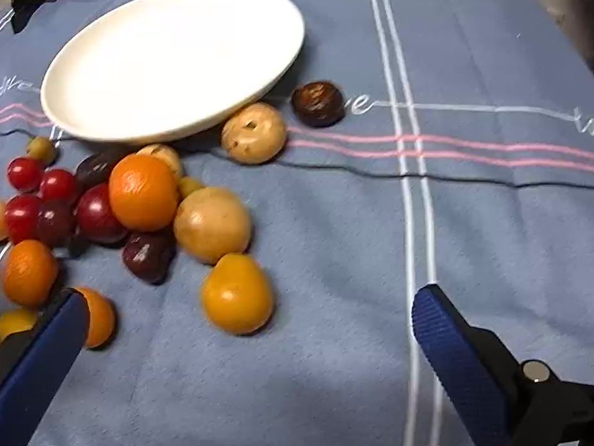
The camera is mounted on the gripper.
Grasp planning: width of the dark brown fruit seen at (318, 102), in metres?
0.040 m
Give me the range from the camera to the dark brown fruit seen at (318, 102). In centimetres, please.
28.8 cm
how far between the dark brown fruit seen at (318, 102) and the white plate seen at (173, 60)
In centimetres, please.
16.5 cm
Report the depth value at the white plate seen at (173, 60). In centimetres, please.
37.2 cm
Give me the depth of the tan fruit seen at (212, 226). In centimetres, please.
21.9 cm
